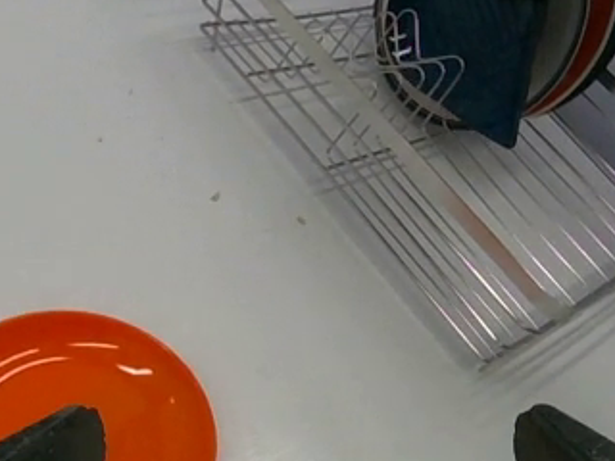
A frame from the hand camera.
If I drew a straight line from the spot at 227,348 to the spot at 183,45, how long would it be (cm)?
Approx. 29.9 cm
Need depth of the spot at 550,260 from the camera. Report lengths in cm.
Approx. 66.5 cm
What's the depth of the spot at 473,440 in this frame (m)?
Approx. 0.498 m
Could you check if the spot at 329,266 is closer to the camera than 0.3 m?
No
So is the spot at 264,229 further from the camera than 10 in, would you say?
Yes
